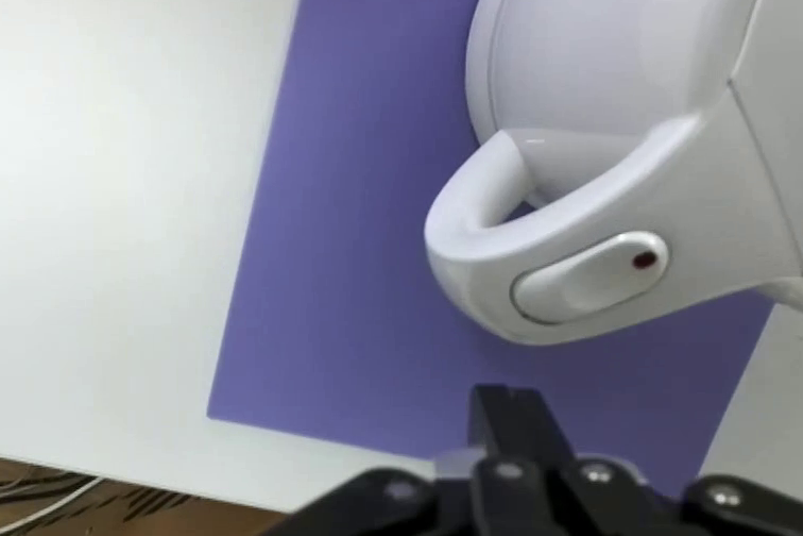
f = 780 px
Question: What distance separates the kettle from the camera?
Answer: About 0.191 m from the camera.

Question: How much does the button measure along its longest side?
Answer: Estimated 0.038 m.

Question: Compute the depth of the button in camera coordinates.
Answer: I'd estimate 0.187 m.

